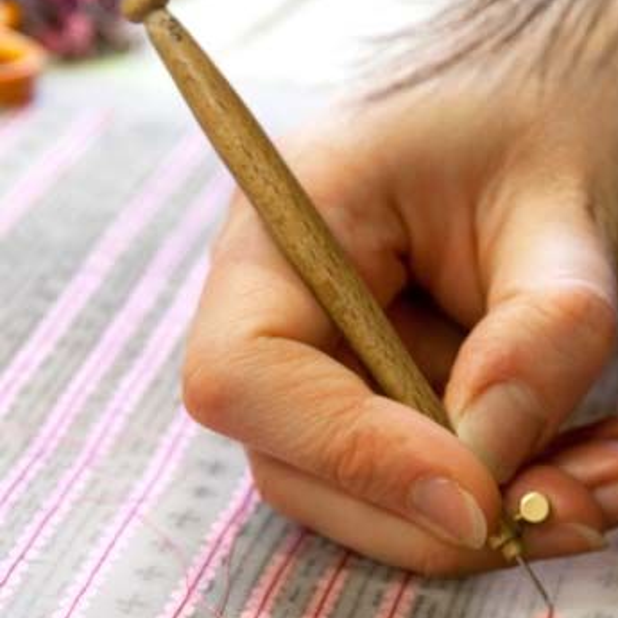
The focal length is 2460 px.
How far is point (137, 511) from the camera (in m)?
0.502
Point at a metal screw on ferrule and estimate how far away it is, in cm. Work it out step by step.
Pixel: (516, 523)
Opposite edges: (500, 550), (543, 495)
Apparent span = sqrt((543 - 500)^2 + (550 - 495)^2) = 70 px
Physical span ≈ 1.3 cm
Depth = focal length * physical span / apparent span = 2460 * 1.3 / 70 = 45.7 cm
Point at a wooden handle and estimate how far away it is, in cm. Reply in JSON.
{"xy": [283, 205], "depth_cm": 47.6}
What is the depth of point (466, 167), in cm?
51.0
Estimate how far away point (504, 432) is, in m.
0.466
